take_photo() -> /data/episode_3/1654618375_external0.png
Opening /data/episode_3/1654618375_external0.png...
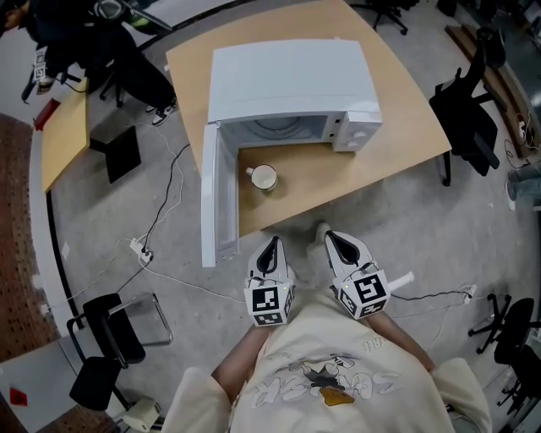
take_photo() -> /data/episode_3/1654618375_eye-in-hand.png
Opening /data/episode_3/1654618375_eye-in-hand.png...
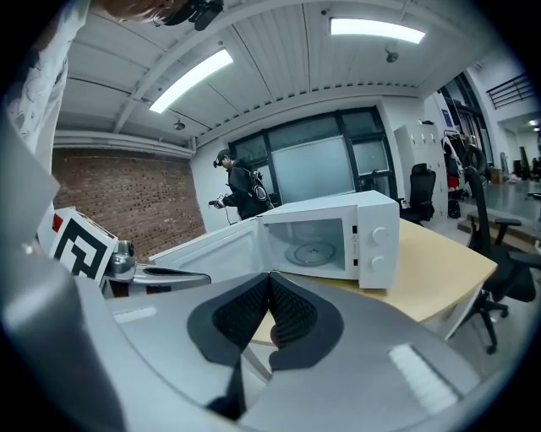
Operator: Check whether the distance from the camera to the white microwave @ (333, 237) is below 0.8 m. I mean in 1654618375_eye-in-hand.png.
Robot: yes
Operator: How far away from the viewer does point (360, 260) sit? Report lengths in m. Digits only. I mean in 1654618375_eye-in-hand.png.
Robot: 0.29
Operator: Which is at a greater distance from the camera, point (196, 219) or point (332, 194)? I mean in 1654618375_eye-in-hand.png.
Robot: point (196, 219)
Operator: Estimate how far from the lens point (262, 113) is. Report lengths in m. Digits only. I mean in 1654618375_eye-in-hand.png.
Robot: 2.24
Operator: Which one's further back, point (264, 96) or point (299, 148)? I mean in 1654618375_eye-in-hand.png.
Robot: point (299, 148)
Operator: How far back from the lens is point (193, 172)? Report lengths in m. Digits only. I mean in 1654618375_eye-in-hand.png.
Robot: 3.03
